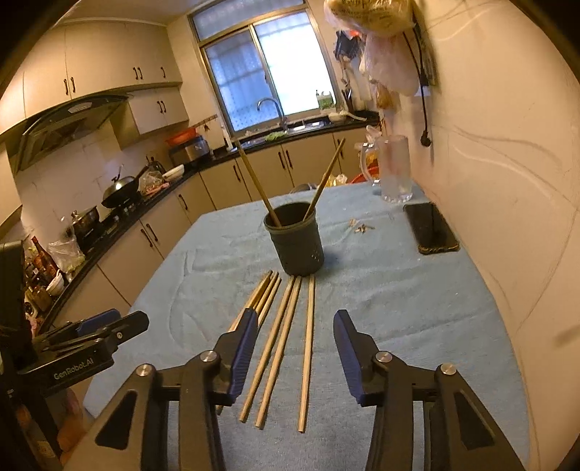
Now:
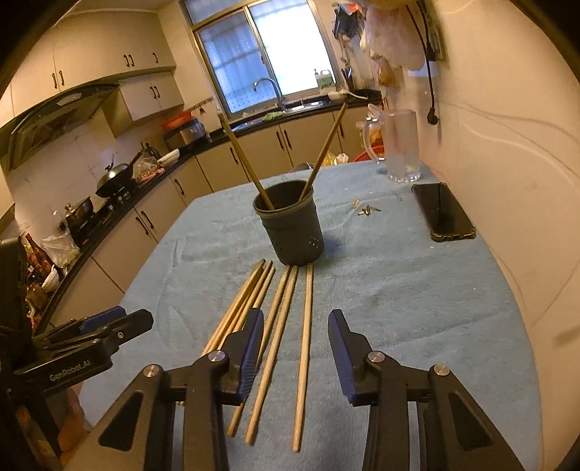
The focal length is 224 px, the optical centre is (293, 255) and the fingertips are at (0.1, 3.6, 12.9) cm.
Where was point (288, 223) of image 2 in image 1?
[293, 239]
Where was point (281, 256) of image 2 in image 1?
[286, 267]
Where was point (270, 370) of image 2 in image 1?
[278, 364]
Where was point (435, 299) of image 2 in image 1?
[421, 303]
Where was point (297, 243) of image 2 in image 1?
[300, 256]
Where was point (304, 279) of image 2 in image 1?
[307, 287]
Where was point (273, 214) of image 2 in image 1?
[281, 231]
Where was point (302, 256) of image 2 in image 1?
[305, 268]
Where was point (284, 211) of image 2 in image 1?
[291, 228]
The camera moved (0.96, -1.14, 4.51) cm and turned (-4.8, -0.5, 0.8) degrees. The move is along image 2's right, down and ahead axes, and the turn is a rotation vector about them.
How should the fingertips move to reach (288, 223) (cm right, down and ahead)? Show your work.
Match in image 1: (293, 239)
Lens distortion: small
With the camera's turn undone = (293, 239) rotated by (4.8, 0.5, -0.8) degrees = (295, 220)
Disparity in x = 295 - 288 = 7 px, too small to triangulate
Depth: about 27.2 cm
Right of the camera = (x - centre x) * depth / focal length = (288 - 293) * 27.2 / 224 = -0.6 cm
Down from the camera = (y - centre y) * depth / focal length = (223 - 255) * 27.2 / 224 = -3.9 cm
From the fingertips = (right, down, depth) - fingertips = (-0.6, -3.9, 27.2) - (0.1, 3.6, 12.9) = (-0.7, -7.5, 14.3) cm
Would closing now pinch that exact spot? no
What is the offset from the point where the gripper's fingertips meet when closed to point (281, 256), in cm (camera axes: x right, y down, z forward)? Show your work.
Match in image 1: (286, 267)
Lens distortion: small
With the camera's turn undone = (286, 267) rotated by (4.8, 0.5, -0.8) degrees = (288, 248)
Disparity in y = 248 - 256 = -8 px, too small to triangulate
Depth: about 32.4 cm
Right of the camera = (x - centre x) * depth / focal length = (281 - 293) * 32.4 / 224 = -1.7 cm
Down from the camera = (y - centre y) * depth / focal length = (256 - 255) * 32.4 / 224 = 0.1 cm
From the fingertips = (right, down, depth) - fingertips = (-1.7, 0.1, 32.4) - (0.1, 3.6, 12.9) = (-1.8, -3.5, 19.5) cm
Would closing now pinch that exact spot? no
